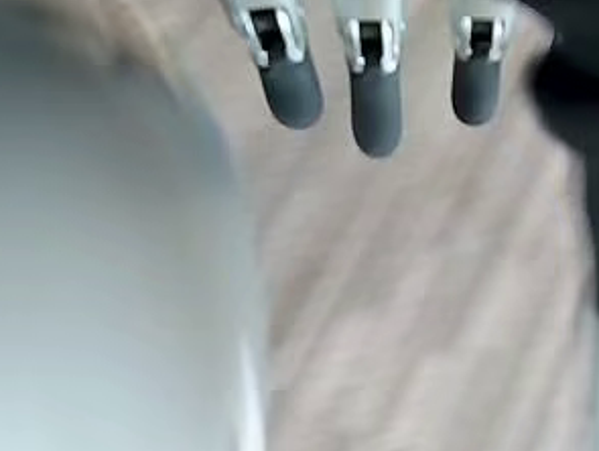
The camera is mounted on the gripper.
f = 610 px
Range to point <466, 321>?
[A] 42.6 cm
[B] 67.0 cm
B
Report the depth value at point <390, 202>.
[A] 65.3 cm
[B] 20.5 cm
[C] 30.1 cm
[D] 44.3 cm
A
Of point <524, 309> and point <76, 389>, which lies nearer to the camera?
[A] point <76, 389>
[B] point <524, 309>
A
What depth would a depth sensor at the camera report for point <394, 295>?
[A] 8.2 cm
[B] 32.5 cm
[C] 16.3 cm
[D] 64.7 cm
D
